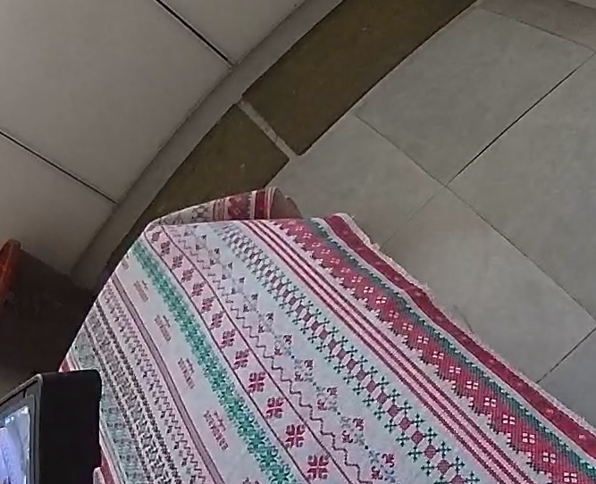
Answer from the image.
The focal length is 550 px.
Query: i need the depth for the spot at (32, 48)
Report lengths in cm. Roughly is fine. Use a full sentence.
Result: The z-distance from the camera to the spot at (32, 48) is 100 centimetres.
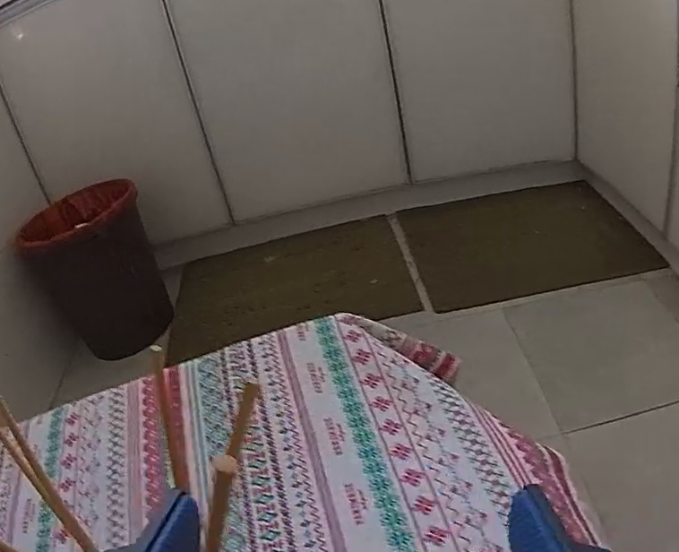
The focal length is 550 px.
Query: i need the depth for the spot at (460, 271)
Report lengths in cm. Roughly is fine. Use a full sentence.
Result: The z-distance from the camera to the spot at (460, 271) is 106 centimetres.
